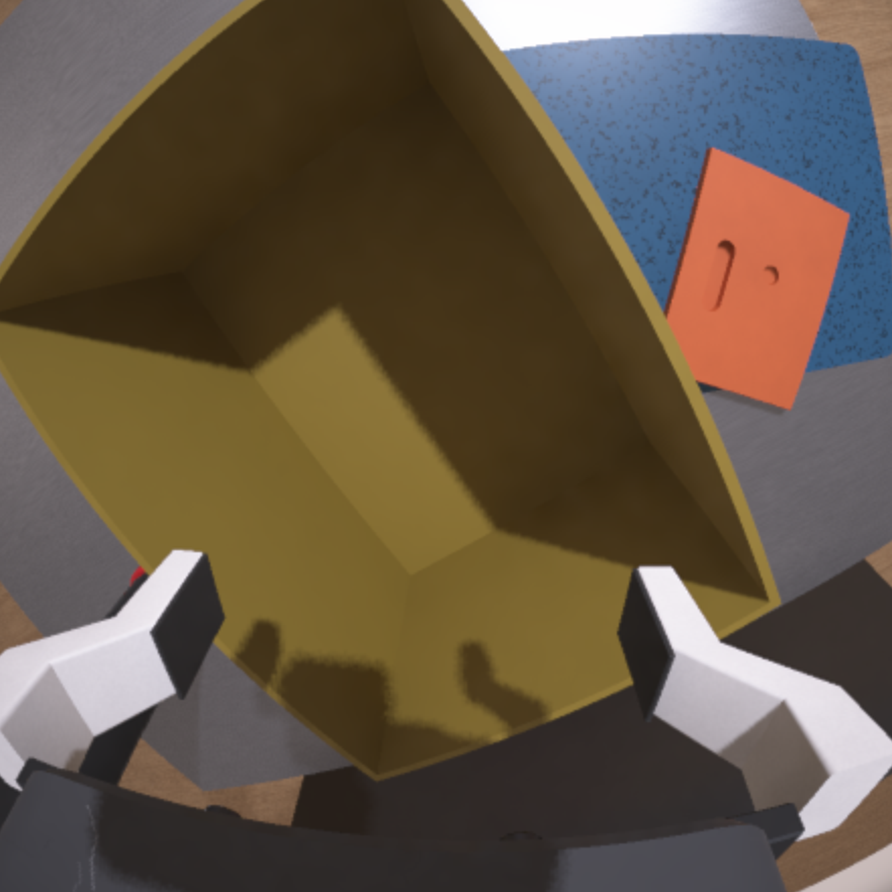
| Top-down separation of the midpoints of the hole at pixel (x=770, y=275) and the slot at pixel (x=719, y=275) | 0.043 m |
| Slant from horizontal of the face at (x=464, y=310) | 0° |
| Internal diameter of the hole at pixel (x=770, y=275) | 0.015 m |
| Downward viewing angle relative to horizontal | 68° |
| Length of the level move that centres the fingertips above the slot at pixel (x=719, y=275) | 0.194 m |
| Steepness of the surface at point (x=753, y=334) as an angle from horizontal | 0° |
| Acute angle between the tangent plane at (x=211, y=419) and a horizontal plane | 90° |
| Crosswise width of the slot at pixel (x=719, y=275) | 0.015 m |
